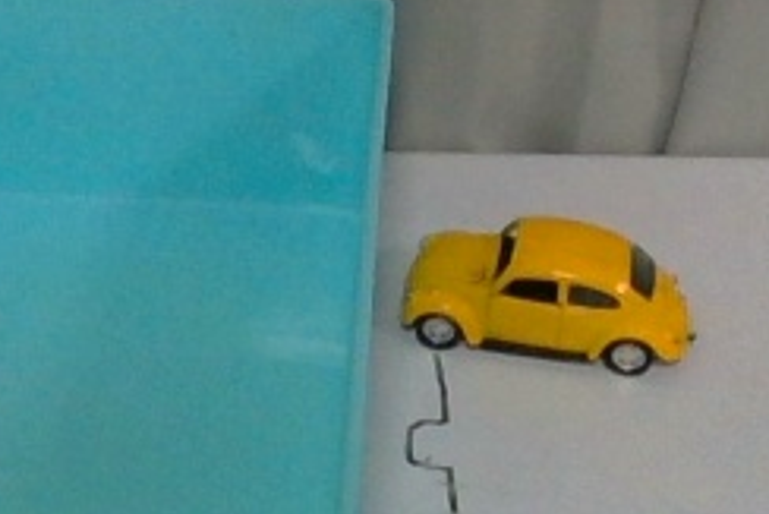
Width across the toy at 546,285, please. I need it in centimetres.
5.0cm
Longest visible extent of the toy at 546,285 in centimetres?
10.2cm
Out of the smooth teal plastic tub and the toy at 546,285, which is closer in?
the toy
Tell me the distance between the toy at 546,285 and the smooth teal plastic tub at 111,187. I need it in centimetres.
19.7cm
